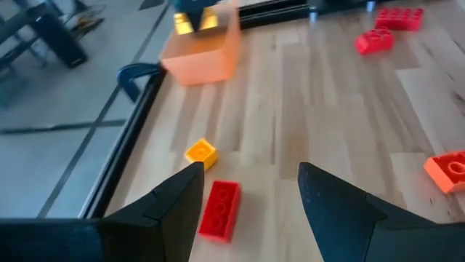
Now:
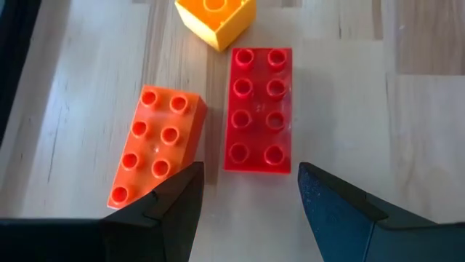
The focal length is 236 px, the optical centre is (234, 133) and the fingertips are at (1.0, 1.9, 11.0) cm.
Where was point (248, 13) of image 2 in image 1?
[215, 155]
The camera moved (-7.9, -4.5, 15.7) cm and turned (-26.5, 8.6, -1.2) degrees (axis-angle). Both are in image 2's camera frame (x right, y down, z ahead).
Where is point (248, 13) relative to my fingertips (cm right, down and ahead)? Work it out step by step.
Same point in image 1: (215, 155)
Lens distortion: small
Corrected for the turn = (215, 155) rotated by (26.5, -8.6, 1.2) degrees = (176, 40)
Disparity in x = 176 - 248 = -72 px
Pixels from centre = 176 - 234 = -58 px
Depth = (focal length * move right - pixels from centre * move ahead) / disparity = (236 * (-7.9) - (-58) * 15.7) / (-72) = (-1864.4 - (-910.6)) / (-72) = -953.8 / (-72) = 13.2 cm
Right of the camera = (x - centre x) * depth / focal length = (248 - 234) * 13.2 / 236 = 0.8 cm
Down from the camera = (y - centre y) * depth / focal length = (13 - 133) * 13.2 / 236 = -6.7 cm
From the fingertips = (right, down, depth) - fingertips = (0.8, -6.7, 13.2) - (1.0, 1.9, 11.0) = (-0.2, -8.6, 2.2) cm
Is that point where the fingertips would close? no
